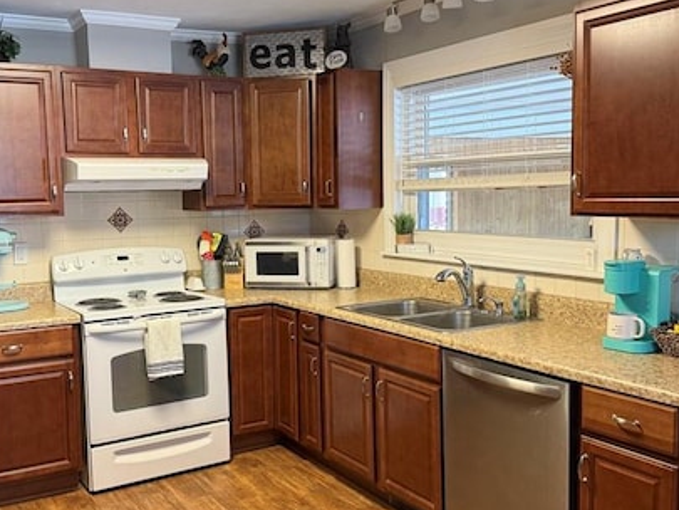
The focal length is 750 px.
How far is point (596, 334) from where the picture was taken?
2.99 metres

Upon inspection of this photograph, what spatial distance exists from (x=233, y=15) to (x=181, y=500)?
8.29 ft

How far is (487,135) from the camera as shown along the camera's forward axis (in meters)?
3.66

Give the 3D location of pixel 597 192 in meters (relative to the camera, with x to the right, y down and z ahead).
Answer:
(0.89, -0.22, 2.67)

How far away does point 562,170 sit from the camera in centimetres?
330

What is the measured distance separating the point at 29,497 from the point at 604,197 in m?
2.89

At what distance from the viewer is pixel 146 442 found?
12.1 ft

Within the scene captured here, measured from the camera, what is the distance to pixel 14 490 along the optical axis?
3.47 m

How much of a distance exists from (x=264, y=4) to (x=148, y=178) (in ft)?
3.53

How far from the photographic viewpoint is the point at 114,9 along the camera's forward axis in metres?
3.78

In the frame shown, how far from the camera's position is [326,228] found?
479 centimetres

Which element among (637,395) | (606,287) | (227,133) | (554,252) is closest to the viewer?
(637,395)

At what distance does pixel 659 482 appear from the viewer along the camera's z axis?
2.20 meters

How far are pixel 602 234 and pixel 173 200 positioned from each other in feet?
8.08

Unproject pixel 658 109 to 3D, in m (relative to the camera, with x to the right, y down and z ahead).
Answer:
(1.00, -0.46, 2.45)

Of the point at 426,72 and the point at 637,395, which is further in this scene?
the point at 426,72

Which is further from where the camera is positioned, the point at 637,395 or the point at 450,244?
the point at 450,244

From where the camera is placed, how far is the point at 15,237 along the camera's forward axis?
3942 mm

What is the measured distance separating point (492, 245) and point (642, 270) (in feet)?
3.51

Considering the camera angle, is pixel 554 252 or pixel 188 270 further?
pixel 188 270

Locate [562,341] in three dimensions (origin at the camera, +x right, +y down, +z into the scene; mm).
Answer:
(822, 320, 2848)

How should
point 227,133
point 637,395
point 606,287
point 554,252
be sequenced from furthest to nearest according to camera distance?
point 227,133 → point 554,252 → point 606,287 → point 637,395

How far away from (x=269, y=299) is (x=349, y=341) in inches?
27.6
